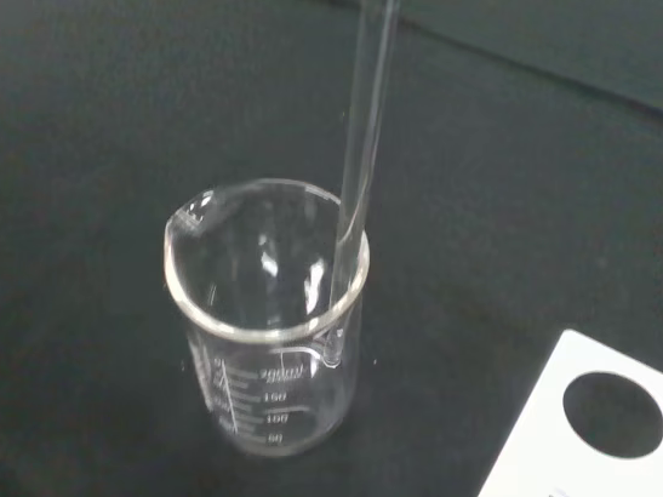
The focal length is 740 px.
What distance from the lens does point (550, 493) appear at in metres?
0.208

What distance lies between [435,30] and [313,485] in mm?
315

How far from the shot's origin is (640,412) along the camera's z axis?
0.744 feet

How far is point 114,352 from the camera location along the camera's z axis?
1.091 ft

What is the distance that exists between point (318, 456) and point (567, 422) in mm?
116

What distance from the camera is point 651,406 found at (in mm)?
228

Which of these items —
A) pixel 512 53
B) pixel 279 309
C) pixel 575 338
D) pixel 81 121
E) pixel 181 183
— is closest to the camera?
pixel 575 338

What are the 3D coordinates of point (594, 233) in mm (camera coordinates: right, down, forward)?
(135, -8, 380)

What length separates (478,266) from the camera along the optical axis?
0.365 meters

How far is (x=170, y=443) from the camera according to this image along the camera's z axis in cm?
30.6

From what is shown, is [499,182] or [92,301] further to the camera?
[499,182]

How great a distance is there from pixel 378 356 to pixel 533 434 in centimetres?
11.9

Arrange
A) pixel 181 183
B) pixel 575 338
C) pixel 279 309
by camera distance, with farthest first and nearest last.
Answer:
pixel 181 183 > pixel 279 309 > pixel 575 338

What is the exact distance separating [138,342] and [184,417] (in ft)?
0.145

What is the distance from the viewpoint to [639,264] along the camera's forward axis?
36.7 centimetres

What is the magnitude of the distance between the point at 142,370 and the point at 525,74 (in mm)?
292

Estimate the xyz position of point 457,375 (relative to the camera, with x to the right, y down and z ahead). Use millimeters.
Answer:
(56, 56, 327)

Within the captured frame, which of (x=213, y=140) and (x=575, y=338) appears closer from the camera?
(x=575, y=338)

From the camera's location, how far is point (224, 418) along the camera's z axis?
288mm

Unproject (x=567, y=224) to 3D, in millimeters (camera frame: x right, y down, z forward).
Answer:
(123, -12, 383)

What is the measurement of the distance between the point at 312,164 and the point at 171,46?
0.137 m

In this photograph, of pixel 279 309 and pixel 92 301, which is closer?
pixel 279 309

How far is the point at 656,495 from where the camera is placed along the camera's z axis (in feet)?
0.685
